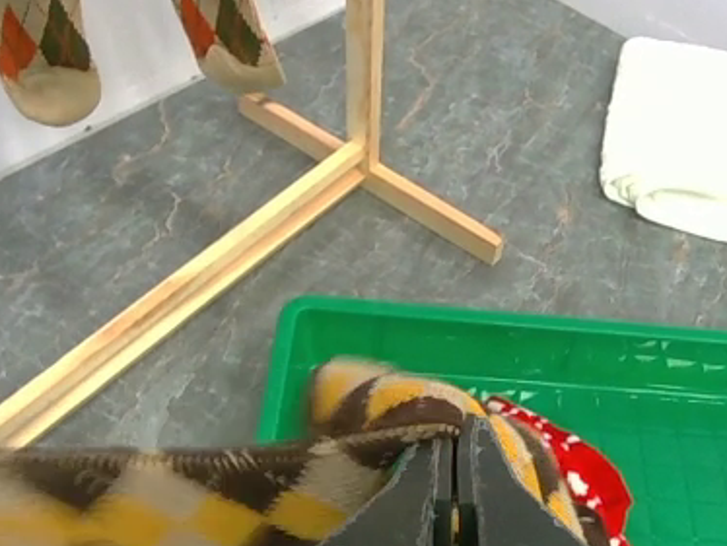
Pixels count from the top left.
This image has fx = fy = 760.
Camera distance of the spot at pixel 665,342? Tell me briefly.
Estimated at 18.6 inches.

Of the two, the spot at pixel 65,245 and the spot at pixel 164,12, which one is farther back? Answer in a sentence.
I think the spot at pixel 164,12.

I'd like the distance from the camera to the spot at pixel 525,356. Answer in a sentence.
It's roughly 19.4 inches from the lens.

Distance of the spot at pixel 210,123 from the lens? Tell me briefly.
Around 27.2 inches.

